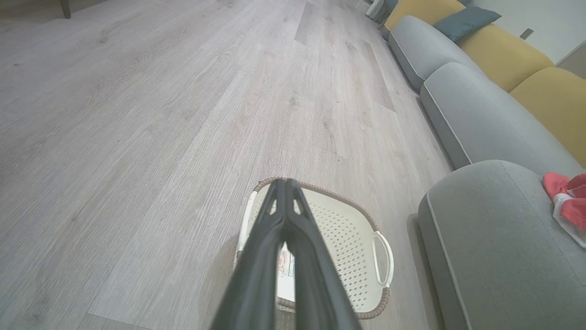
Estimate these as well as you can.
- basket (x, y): x=348, y=247
